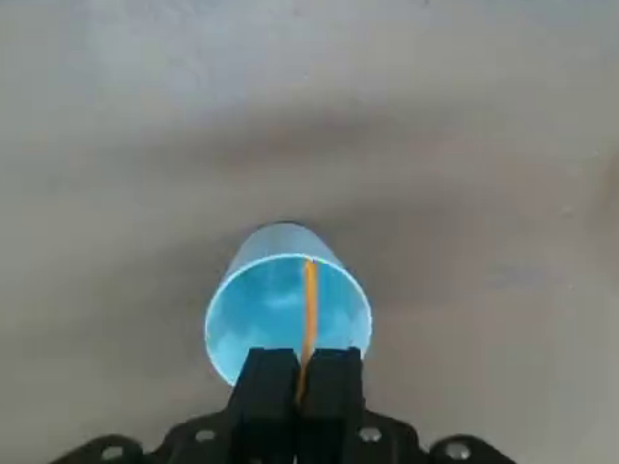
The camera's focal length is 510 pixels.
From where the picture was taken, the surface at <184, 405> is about 33.8 cm away.
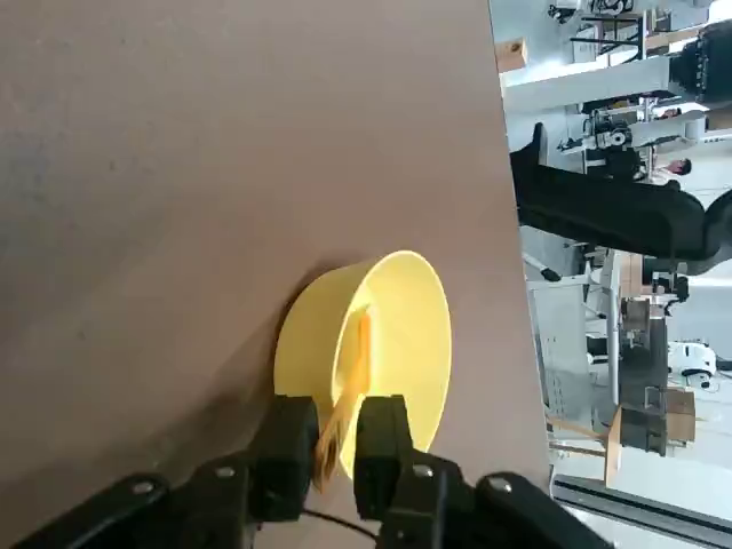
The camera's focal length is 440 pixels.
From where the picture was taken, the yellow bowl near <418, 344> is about 27.0 cm away.
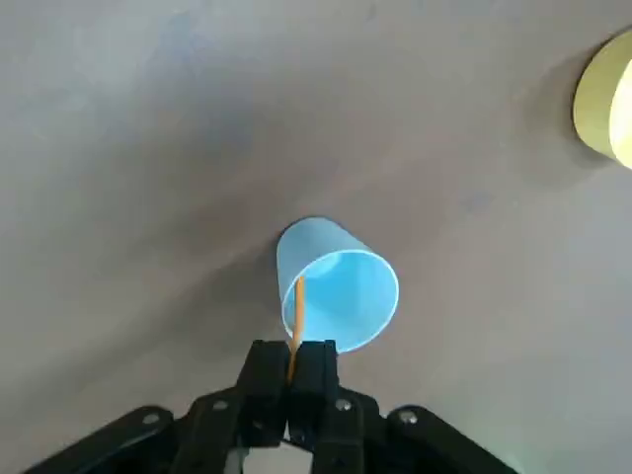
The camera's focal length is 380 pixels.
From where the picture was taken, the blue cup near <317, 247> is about 23.9 cm away.
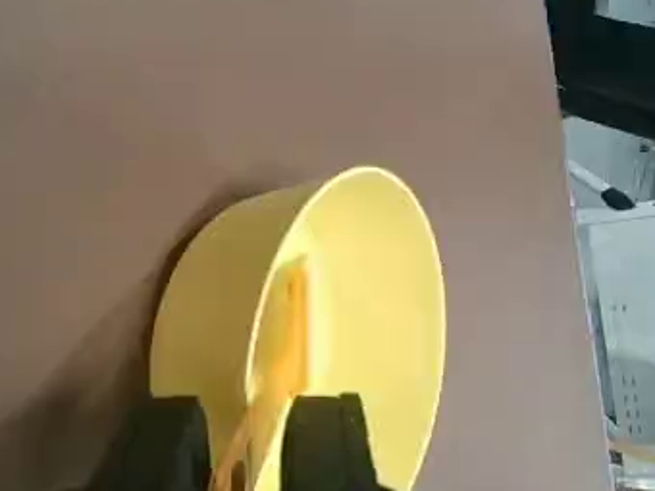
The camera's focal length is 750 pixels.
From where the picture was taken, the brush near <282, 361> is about 22.4 cm away.
